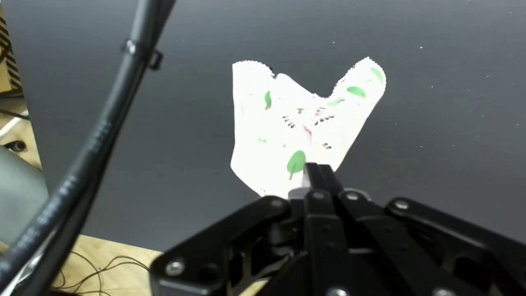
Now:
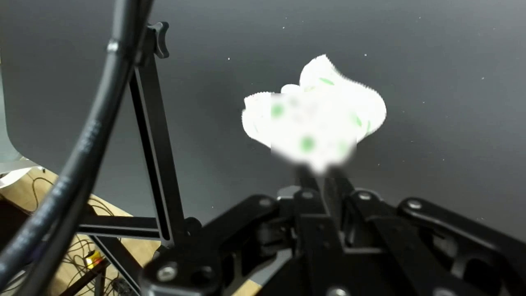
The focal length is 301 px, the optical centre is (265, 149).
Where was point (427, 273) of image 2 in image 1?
on the gripper
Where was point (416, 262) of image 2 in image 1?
on the gripper
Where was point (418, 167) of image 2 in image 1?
[494, 138]
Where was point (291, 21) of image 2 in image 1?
[340, 34]
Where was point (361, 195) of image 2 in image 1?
on the gripper
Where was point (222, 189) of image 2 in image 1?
hidden
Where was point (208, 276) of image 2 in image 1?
on the gripper
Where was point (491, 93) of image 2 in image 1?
out of view
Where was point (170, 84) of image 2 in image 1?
[225, 124]
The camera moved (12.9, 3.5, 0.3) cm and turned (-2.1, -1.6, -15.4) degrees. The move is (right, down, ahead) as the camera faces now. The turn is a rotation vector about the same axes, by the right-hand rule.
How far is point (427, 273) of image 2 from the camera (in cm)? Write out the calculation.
In image 1: it moves with the camera, so can't triangulate
Depth by eye ≈ 7.6 cm
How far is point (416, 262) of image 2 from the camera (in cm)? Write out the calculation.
In image 1: it moves with the camera, so can't triangulate
Depth by eye ≈ 8.2 cm
